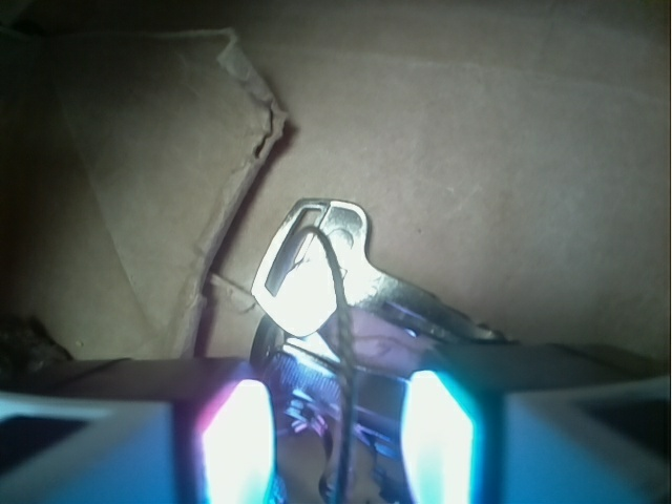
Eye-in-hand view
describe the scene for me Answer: The view looks down onto a brownish, cardboard-like surface with a torn-edged flap on the left. A shiny metal item lies near the middle with a thin cord-like strand in front of it. Blurry gripper fingers with bright, bluish glare come in from the bottom corners.
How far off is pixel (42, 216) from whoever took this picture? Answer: It's about 94 millimetres away.
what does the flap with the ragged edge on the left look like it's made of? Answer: It looks like brown cardboard.
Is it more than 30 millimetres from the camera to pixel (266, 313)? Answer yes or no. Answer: Yes
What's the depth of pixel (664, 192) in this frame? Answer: 57 millimetres from the camera.
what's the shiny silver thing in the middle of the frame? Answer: It's a shiny metal item with a slotted, angular end and a longer arm running off to the right, but I can't tell exactly what it is.
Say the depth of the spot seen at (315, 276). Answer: It's about 73 millimetres away.
